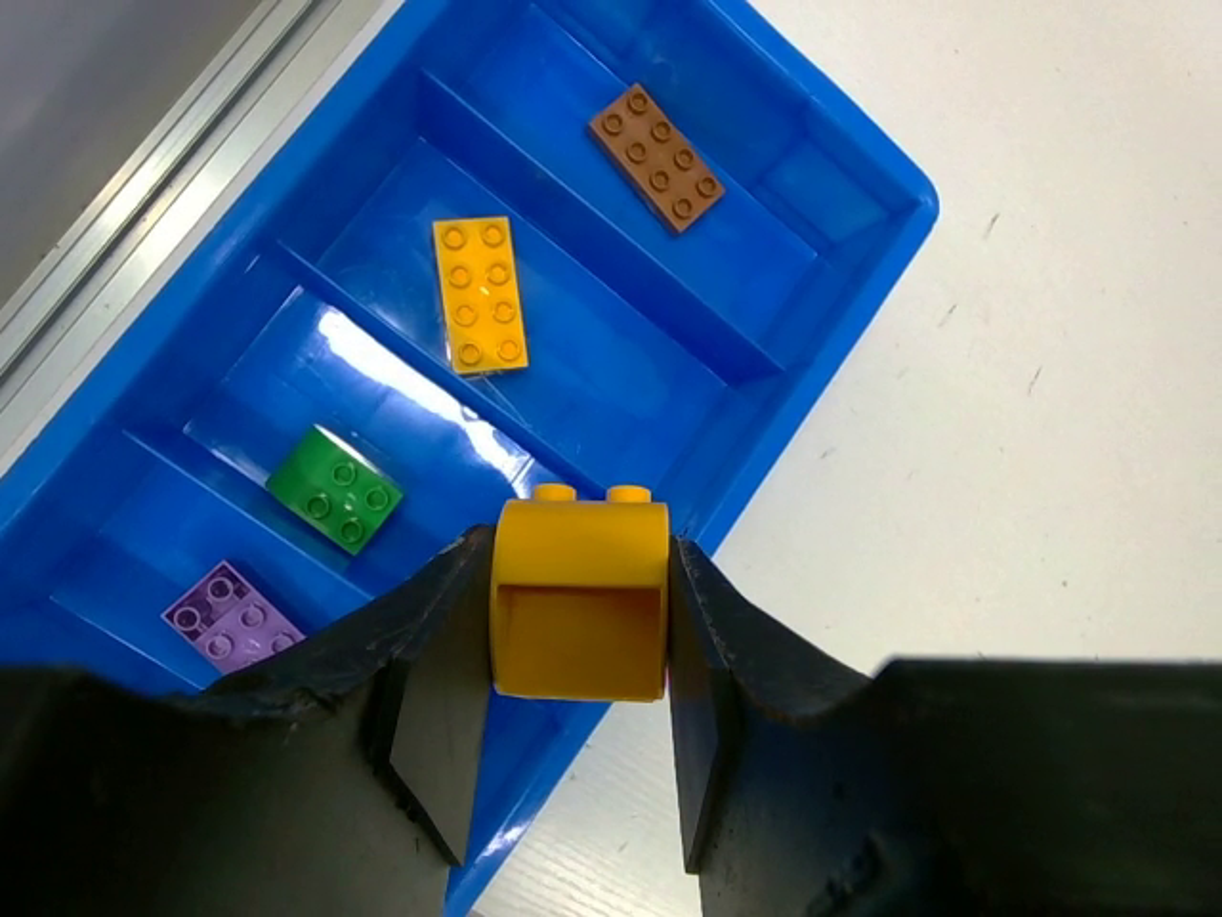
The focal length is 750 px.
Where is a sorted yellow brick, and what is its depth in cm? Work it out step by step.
Pixel: (480, 293)
Edges: (470, 218), (489, 372)
Apparent span = sqrt((489 - 470)**2 + (372 - 218)**2) = 155 px
True span ~ 6.3 cm
Distance = focal length * true span / apparent span = 750 * 6.3 / 155 = 30.5 cm
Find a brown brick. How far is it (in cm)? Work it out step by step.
Pixel: (653, 157)
Edges: (612, 104), (702, 215)
Apparent span = sqrt((702 - 612)**2 + (215 - 104)**2) = 143 px
True span ~ 6.3 cm
Distance = focal length * true span / apparent span = 750 * 6.3 / 143 = 33.0 cm
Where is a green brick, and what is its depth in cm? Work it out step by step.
Pixel: (333, 490)
Edges: (290, 454), (381, 527)
Apparent span = sqrt((381 - 290)**2 + (527 - 454)**2) = 117 px
True span ~ 4.6 cm
Distance = focal length * true span / apparent span = 750 * 4.6 / 117 = 29.5 cm
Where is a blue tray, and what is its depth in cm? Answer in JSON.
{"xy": [841, 182], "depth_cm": 31.0}
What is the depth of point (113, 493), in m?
0.28
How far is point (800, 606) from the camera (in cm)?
37.3
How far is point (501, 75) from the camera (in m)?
0.33
